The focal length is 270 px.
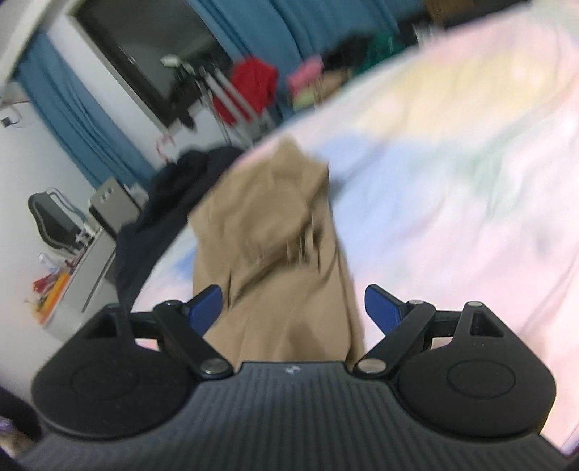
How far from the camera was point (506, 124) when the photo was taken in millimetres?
260

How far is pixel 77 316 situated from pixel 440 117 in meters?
1.467

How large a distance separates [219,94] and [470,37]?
1.001m

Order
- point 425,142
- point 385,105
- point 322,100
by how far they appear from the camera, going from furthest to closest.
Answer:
point 322,100 > point 385,105 > point 425,142

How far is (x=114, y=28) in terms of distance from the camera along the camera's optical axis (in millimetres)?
1264

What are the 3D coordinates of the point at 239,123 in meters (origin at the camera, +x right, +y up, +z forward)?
(-0.262, 0.485, 1.197)

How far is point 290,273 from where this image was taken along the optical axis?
28.9cm

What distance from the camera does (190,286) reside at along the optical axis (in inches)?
16.04

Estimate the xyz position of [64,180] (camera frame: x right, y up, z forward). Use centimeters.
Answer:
(-180.3, 35.6, 151.5)

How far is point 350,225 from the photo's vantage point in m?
0.321

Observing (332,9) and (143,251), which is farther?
(332,9)

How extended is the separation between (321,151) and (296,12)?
138.5 cm

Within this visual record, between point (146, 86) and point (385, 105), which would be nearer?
point (385, 105)

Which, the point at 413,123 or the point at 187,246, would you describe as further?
the point at 187,246

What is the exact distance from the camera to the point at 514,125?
0.249 m

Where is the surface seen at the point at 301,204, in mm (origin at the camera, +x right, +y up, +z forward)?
(8, 26, 324)

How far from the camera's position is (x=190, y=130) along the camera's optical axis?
1731 mm

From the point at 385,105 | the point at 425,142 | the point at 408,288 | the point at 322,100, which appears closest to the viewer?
the point at 408,288

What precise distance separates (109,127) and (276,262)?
205.7 cm

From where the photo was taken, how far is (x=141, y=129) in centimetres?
170.9

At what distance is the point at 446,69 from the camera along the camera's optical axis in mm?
416

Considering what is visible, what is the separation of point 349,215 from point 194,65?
110.3cm

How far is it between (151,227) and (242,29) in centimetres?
130.9
